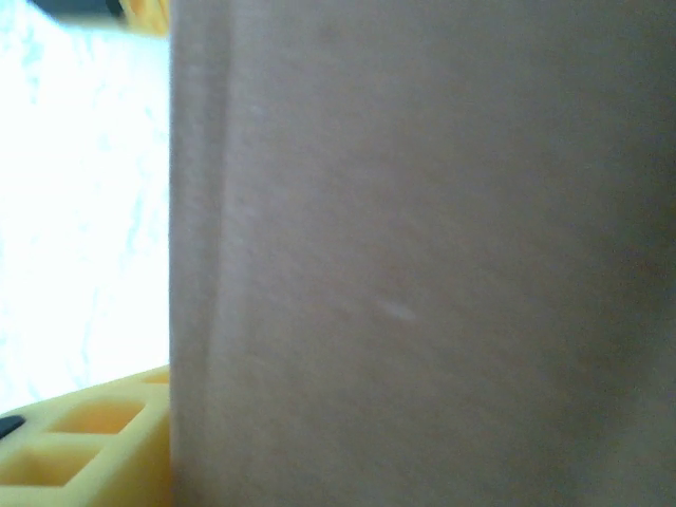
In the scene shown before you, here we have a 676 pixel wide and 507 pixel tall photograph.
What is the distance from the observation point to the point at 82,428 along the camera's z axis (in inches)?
2.81

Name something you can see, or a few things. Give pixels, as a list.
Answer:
- cardboard [423, 264]

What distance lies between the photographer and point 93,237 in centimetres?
37.7

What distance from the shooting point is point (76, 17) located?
155 mm

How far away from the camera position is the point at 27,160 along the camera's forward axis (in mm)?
390

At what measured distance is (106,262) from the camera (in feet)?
1.24

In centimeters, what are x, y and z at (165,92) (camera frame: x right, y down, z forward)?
(-12.5, -11.6, 29.9)

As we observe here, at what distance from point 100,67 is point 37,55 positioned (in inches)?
3.08

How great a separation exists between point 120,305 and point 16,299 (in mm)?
180

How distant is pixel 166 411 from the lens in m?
0.07

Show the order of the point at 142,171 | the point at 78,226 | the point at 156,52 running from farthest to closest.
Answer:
the point at 78,226 → the point at 142,171 → the point at 156,52

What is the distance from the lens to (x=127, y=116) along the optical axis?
32.2cm

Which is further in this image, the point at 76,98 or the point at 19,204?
the point at 19,204

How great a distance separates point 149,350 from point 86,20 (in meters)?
0.30

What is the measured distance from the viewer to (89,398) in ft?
0.23

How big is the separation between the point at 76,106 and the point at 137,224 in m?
0.11

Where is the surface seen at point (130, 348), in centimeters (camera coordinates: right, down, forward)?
(-19.8, 9.3, 39.5)

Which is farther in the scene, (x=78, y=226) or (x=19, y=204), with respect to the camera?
(x=19, y=204)
